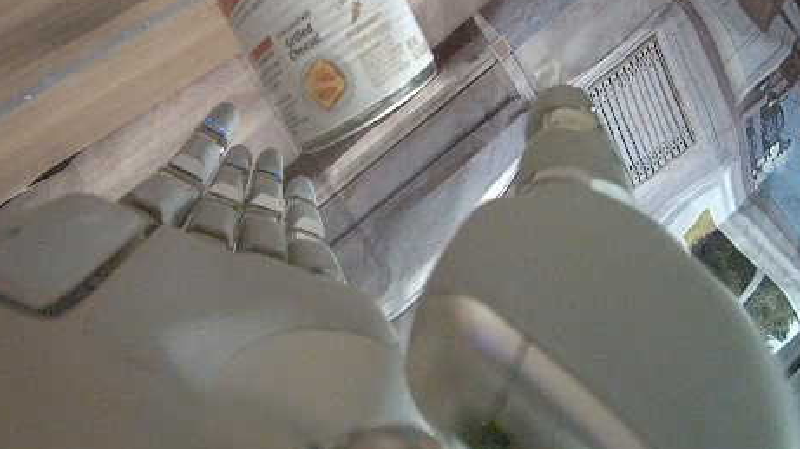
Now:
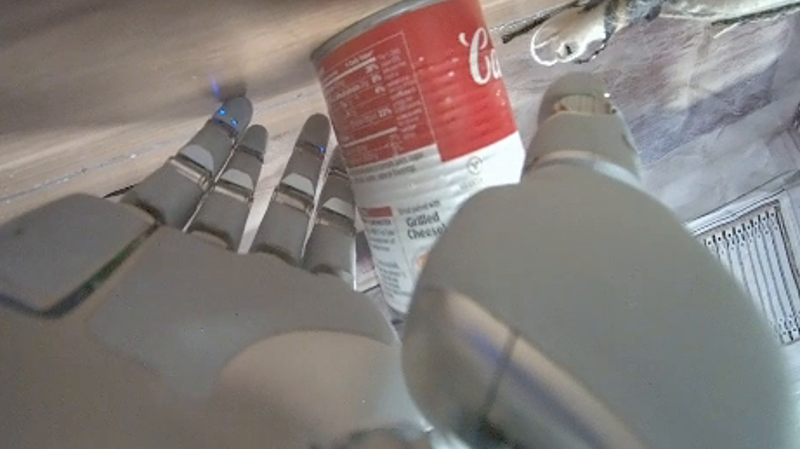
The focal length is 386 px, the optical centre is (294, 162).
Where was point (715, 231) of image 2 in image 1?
[610, 73]
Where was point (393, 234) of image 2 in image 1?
[278, 64]
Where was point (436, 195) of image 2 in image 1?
[305, 5]
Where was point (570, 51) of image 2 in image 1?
out of view
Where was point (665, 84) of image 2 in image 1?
out of view
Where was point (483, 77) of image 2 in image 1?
out of view
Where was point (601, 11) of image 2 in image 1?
out of view
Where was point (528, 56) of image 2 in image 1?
out of view
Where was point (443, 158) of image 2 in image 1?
out of view
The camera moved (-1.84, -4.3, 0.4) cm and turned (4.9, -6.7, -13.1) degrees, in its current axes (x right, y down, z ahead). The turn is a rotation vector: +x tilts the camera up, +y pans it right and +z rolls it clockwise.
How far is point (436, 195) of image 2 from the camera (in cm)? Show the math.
In image 1: (305, 5)
Lens distortion: small, but non-square pixels can throw off triangulation
Depth by eye ~ 12.6 cm
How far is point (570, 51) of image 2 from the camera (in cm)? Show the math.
In image 1: out of view, so can't triangulate
Depth by eye ~ 28.3 cm
